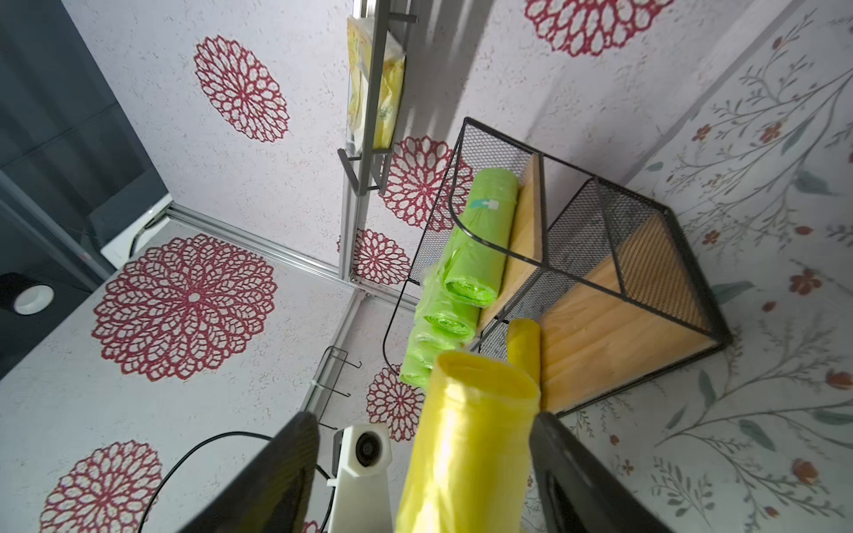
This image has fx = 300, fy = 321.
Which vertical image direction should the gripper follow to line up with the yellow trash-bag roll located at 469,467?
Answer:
down
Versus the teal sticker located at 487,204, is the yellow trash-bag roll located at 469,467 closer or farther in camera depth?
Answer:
closer
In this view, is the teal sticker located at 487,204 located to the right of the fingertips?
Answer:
yes
